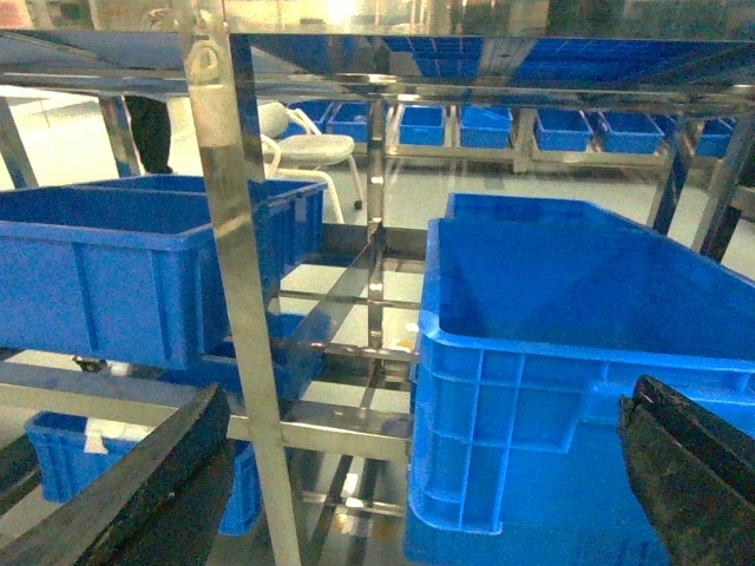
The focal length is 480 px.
Which side would I find the upright post near (237, 271) on relative to my fingers, left or right? Tell me briefly.
left
How far ahead of the fingertips, in the direction they point, is the upright post near (237, 271)? Give it in centimeters. Tell me briefly.
Roughly 29.0 cm.
